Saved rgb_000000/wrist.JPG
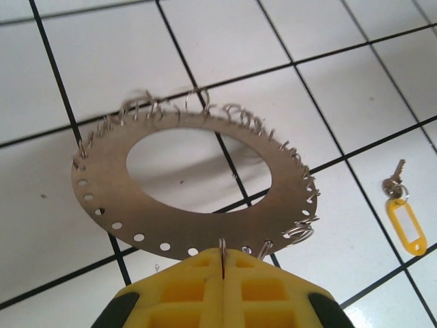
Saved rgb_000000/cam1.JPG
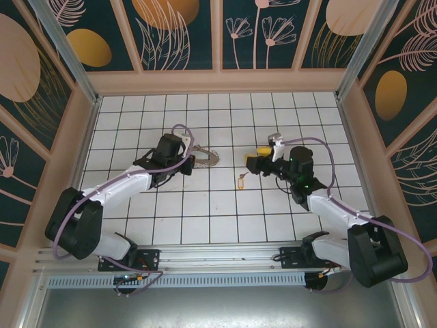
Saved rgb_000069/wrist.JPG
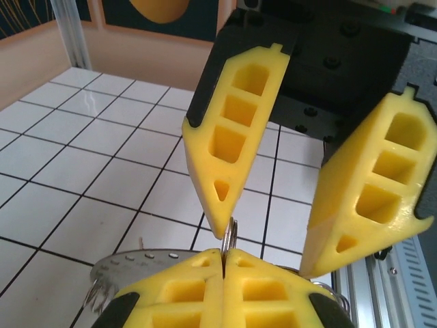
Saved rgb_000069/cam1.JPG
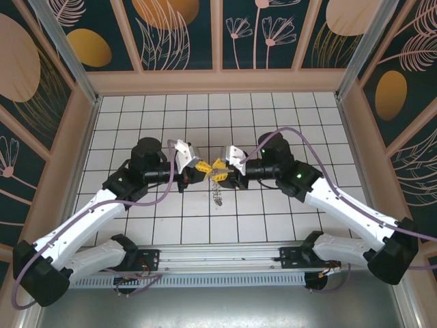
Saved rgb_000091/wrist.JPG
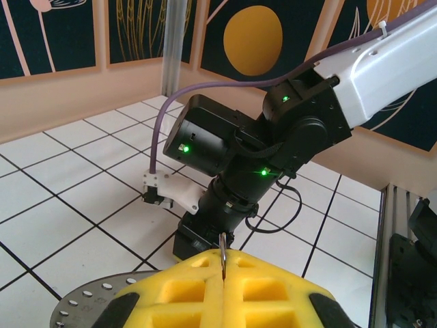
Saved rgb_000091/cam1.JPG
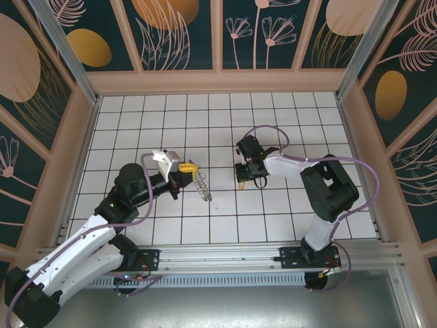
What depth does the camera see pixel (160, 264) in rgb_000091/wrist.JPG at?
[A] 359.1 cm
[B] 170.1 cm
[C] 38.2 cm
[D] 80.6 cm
C
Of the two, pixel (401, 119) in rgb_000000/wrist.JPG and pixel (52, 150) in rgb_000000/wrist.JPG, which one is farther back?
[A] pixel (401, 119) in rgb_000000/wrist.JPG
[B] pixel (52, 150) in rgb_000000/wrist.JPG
A
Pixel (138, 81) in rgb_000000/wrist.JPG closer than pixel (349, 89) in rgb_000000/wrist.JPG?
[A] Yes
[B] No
A
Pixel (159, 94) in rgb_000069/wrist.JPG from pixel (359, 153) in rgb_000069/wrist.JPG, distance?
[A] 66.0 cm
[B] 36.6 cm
A
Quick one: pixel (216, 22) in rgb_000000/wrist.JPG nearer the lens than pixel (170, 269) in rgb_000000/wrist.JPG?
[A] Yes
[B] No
B
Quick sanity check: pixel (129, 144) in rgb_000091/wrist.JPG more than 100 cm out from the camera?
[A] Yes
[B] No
B
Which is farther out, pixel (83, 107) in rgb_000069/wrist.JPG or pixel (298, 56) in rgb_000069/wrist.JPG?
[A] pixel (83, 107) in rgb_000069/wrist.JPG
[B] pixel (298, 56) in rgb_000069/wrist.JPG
A
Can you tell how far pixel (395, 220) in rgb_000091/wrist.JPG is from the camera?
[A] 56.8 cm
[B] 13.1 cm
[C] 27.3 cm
A
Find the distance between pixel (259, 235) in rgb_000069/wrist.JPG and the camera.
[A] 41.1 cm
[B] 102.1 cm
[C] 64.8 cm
A
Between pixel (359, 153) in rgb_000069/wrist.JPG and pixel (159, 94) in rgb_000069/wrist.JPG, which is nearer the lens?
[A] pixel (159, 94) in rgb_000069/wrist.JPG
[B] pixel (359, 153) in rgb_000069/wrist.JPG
B
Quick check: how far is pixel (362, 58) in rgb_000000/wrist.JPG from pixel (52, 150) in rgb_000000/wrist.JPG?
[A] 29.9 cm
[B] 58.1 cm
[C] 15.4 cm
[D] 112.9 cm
A
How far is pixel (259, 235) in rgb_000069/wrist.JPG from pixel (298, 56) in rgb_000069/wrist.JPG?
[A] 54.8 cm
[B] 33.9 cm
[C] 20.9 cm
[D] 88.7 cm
B
